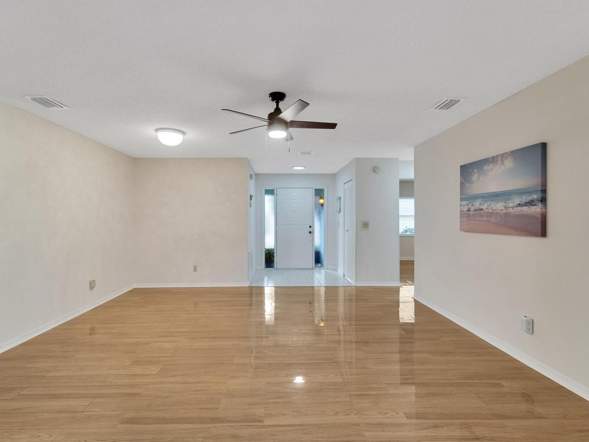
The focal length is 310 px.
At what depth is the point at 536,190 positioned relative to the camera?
2.61m

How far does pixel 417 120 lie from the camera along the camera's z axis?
362 cm

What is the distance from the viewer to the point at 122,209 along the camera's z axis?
211 inches

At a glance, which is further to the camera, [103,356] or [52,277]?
[52,277]

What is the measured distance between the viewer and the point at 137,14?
172 centimetres

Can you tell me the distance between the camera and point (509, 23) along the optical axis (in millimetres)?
1848

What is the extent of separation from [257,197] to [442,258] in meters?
4.89

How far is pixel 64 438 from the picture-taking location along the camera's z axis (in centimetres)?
173

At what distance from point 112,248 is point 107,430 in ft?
12.4

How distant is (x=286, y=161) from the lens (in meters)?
6.23

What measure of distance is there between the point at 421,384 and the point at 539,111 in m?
2.37

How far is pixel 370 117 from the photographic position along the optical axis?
354 cm

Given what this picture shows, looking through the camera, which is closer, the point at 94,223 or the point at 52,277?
the point at 52,277

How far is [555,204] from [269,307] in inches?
133

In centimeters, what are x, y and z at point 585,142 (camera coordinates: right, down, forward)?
(202, -55, 224)

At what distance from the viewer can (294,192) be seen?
318 inches

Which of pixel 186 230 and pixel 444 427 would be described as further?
pixel 186 230

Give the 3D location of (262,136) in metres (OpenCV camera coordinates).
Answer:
(-0.45, -1.13, 4.25)

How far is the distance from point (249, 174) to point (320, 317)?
10.9ft

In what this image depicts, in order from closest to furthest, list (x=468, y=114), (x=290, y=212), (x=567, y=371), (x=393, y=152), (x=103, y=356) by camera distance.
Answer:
(x=567, y=371) → (x=103, y=356) → (x=468, y=114) → (x=393, y=152) → (x=290, y=212)

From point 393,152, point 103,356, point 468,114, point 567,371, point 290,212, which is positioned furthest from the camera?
point 290,212

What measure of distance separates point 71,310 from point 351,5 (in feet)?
14.8

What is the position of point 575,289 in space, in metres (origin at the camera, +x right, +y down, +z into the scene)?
(2.00, 0.49, 2.29)
